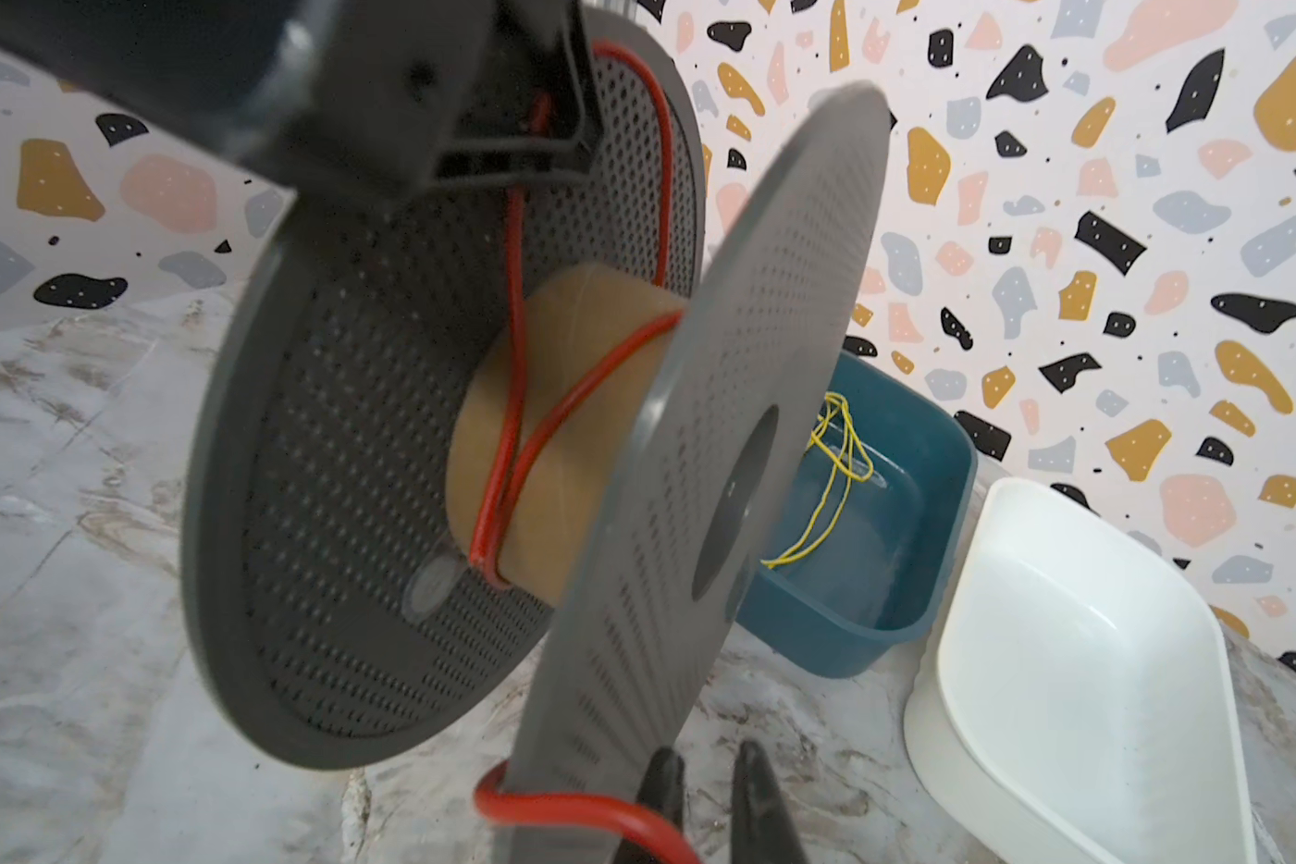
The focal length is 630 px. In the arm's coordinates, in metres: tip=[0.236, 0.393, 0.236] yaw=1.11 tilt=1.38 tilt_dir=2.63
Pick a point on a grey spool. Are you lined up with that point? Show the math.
Grey spool: pixel (335, 487)
Where the gripper would land if it went straight down: below the image
Gap right in the image ≈ -0.072 m
Gap up in the image ≈ 0.046 m
Image right, in the arm's axes = (cos(yaw), sin(yaw)) = (cos(1.11), sin(1.11)) = (0.445, 0.896)
Image up, in the arm's axes = (-sin(yaw), cos(yaw)) = (-0.896, 0.445)
Move = gap right × image right + gap up × image up = -0.072 × (0.445, 0.896) + 0.046 × (-0.896, 0.445) = (-0.073, -0.044) m
Target = tip + move = (0.236, 0.393) + (-0.073, -0.044) = (0.163, 0.349) m
Length of the move = √((-0.073)² + (-0.044)²) = 0.085 m
Lined up (within 0.02 m)? 0.085 ≥ 0.02, so no
